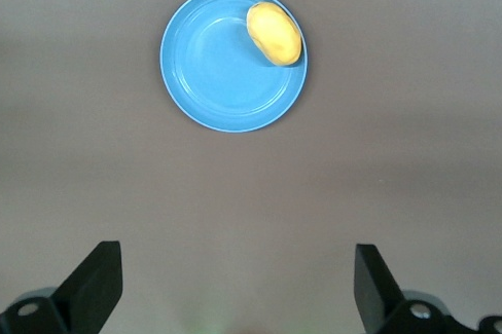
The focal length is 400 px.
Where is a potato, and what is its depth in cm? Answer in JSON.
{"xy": [273, 30], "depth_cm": 49.6}
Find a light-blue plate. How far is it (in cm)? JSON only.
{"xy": [220, 80], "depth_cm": 56.4}
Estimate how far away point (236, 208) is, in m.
0.607
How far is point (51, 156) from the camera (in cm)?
59.6
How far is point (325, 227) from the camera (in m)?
0.609
